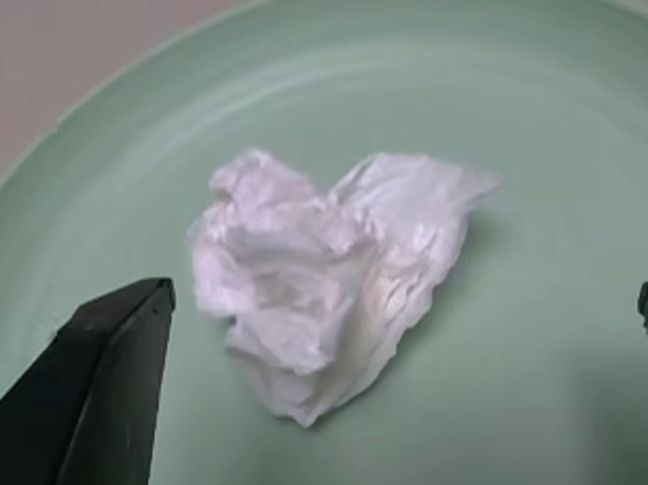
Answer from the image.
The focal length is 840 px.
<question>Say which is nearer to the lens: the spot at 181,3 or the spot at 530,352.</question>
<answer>The spot at 530,352.</answer>
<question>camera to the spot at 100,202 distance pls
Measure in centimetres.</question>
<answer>22.1 cm.</answer>
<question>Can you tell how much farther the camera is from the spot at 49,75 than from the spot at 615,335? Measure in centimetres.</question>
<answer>11.9 cm.</answer>
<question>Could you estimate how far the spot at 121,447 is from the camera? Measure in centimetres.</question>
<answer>9.7 cm.</answer>
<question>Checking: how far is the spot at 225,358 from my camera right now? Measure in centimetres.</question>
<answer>19.0 cm.</answer>
